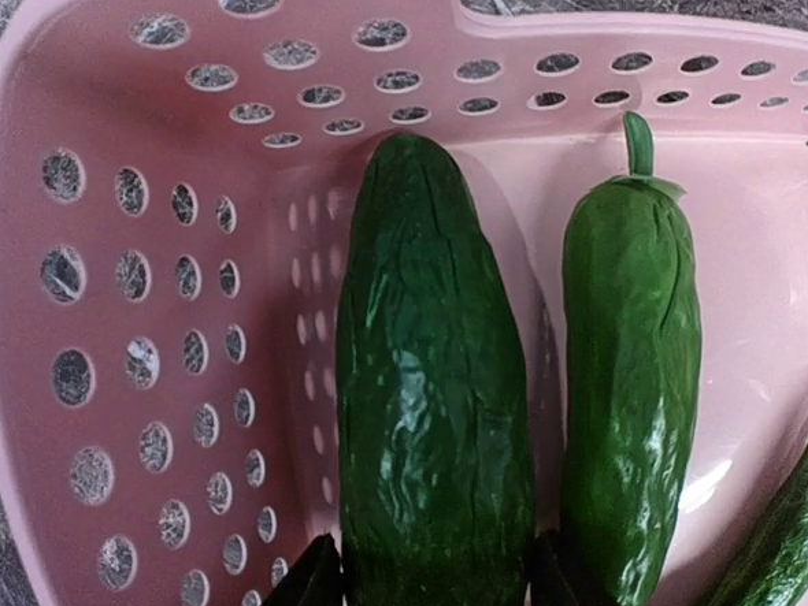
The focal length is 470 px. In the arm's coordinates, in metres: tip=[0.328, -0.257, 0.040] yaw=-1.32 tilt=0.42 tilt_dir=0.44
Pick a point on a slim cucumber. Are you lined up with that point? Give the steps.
Slim cucumber: at (753, 599)
Spot straight below the gripper: (437, 555)
Error right in the image ≈ 0.084 m
Error up in the image ≈ -0.024 m
Image right, in the arm's axes = (cos(yaw), sin(yaw)) = (cos(-1.32), sin(-1.32)) = (0.248, -0.969)
Image up, in the arm's axes = (-sin(yaw), cos(yaw)) = (0.969, 0.248)
Move = error right · image right + error up · image up = 0.084 · (0.248, -0.969) + (-0.024) · (0.969, 0.248) = (-0.002, -0.087) m
Goal = tip + move = (0.328, -0.257) + (-0.002, -0.087) = (0.326, -0.344) m
Distance to move = √((-0.002)² + (-0.087)²) = 0.087 m
Lined up (within 0.02 m)? 0.087 ≥ 0.02, so no
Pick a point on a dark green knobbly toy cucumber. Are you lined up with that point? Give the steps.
Dark green knobbly toy cucumber: at (436, 458)
Spot straight below the gripper: (437, 555)
Error right in the image ≈ 0.001 m
Error up in the image ≈ 0.029 m
Image right, in the arm's axes = (cos(yaw), sin(yaw)) = (cos(-1.32), sin(-1.32)) = (0.248, -0.969)
Image up, in the arm's axes = (-sin(yaw), cos(yaw)) = (0.969, 0.248)
Move = error right · image right + error up · image up = 0.001 · (0.248, -0.969) + 0.029 · (0.969, 0.248) = (0.028, 0.006) m
Goal = tip + move = (0.328, -0.257) + (0.028, 0.006) = (0.356, -0.251) m
Distance to move = √(0.028² + 0.006²) = 0.029 m
Lined up (within 0.02 m)? 0.029 ≥ 0.02, so no
